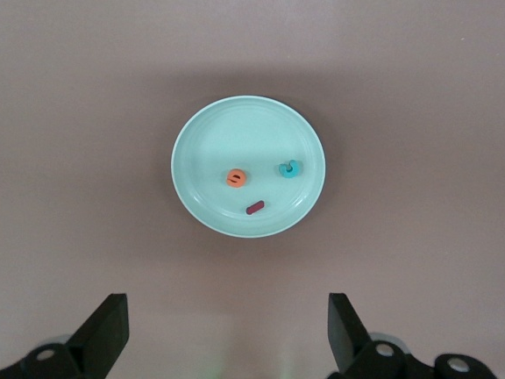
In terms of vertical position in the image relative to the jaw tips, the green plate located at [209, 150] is further up.
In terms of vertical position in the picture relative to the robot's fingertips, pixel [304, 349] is further down.
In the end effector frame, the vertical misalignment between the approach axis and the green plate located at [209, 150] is 66 mm up.
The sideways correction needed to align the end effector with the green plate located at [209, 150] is 45 mm left.
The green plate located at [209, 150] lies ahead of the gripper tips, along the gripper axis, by 290 mm.
